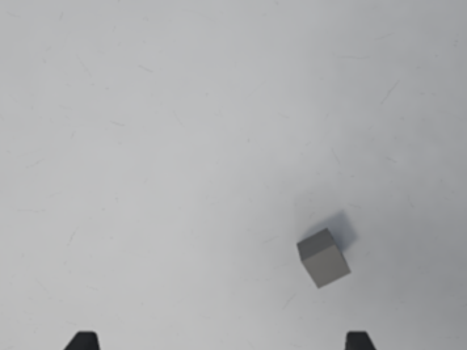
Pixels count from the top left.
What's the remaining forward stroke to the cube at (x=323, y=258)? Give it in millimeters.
164

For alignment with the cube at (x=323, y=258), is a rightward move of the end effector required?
Yes.

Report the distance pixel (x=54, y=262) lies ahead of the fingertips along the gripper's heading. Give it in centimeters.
18.9

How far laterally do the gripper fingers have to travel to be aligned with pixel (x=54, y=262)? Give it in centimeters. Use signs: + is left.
16.4

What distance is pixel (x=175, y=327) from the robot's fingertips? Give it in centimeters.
25.7

